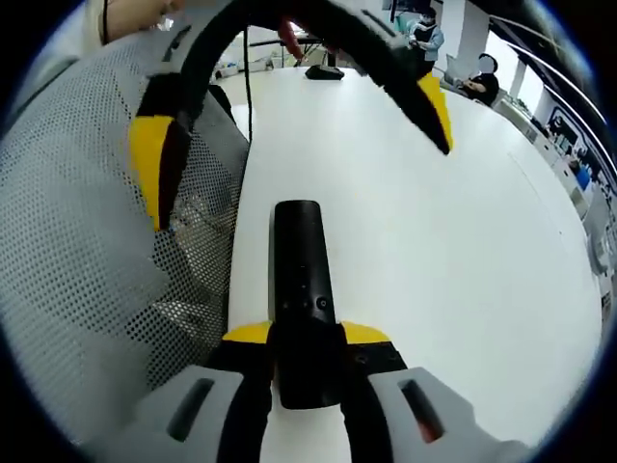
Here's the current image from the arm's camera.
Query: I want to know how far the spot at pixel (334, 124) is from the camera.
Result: approximately 27.1 cm
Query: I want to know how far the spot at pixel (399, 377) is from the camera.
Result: approximately 5.1 cm
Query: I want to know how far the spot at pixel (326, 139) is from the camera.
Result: approximately 24.8 cm
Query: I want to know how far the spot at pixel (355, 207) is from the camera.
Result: approximately 18.4 cm
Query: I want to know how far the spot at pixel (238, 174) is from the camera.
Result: approximately 21.7 cm
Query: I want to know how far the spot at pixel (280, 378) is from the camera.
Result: approximately 9.9 cm
